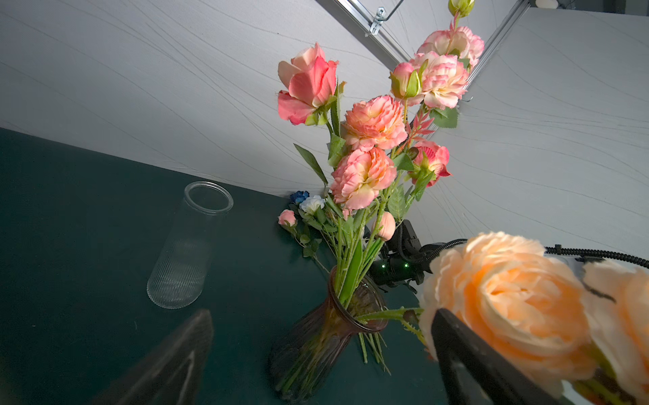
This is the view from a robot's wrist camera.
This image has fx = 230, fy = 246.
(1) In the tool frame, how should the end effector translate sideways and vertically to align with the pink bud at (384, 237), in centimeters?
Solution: The gripper should go 10 cm to the right and 11 cm down.
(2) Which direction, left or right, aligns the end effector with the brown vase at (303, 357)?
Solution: Confirmed: left.
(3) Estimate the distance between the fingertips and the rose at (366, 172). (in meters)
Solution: roughly 0.17 m
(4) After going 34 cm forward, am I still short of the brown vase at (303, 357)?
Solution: No.
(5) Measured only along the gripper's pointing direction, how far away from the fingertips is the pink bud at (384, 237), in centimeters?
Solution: The pink bud at (384, 237) is 21 cm ahead.
